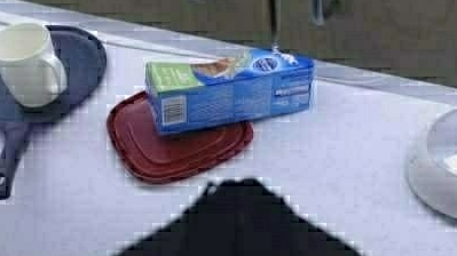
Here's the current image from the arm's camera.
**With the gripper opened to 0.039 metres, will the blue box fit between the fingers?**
no

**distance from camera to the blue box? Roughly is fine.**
0.80 metres

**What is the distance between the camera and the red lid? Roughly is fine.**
0.81 metres

